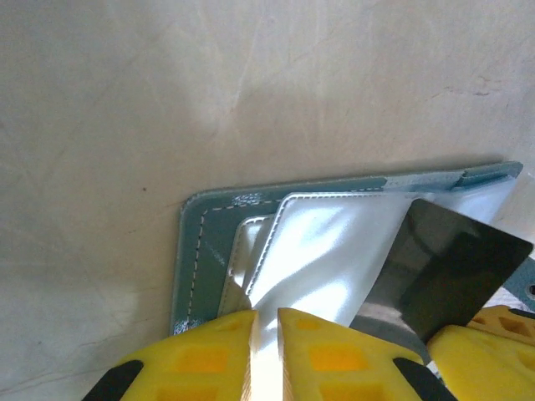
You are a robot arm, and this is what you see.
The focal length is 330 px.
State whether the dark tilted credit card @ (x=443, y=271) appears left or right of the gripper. Right.
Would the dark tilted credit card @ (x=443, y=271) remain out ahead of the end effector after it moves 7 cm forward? No.
